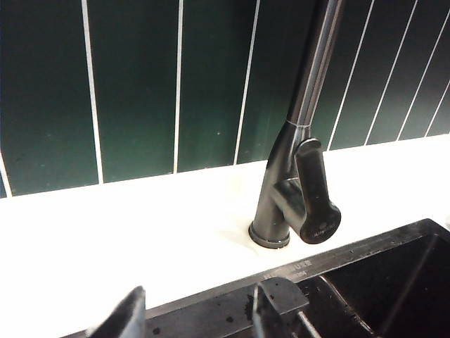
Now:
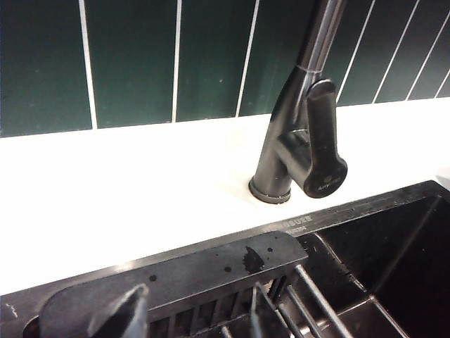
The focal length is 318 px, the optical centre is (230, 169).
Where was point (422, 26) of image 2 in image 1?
[405, 74]
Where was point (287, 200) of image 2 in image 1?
[286, 244]
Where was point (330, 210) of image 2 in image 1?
[329, 253]
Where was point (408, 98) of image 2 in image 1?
[399, 139]
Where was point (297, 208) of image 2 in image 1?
[297, 252]
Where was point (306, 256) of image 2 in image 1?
[307, 303]
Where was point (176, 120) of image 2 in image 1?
[178, 171]
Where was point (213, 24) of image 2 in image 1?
[209, 86]
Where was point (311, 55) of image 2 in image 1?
[300, 112]
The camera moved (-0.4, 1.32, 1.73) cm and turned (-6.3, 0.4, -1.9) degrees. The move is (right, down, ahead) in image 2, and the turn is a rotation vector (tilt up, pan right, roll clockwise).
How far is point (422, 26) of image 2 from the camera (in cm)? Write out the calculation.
Match in image 1: (405, 74)
Lens distortion: small
Without the rotation = (405, 74) rotated by (6.3, -0.4, 1.9) degrees = (413, 41)
Parallax in y = 41 − 26 = 15 px
Pixels from centre = 41 − 169 = -128 px
Depth = (focal length × move down − pixels from centre × move ahead) / parallax = (318 × 1.32 − (-128) × 1.73) / 15 = (419.76 − (-221.44)) / 15 = 641.2 / 15 = 42.7 cm
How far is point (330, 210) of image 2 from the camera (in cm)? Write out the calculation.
Match in image 1: (329, 253)
Lens distortion: small
Without the rotation = (329, 253) rotated by (6.3, -0.4, 1.9) degrees = (322, 219)
Parallax in y = 219 − 210 = 9 px, too small to triangulate
Estimated depth ≈ 34.9 cm
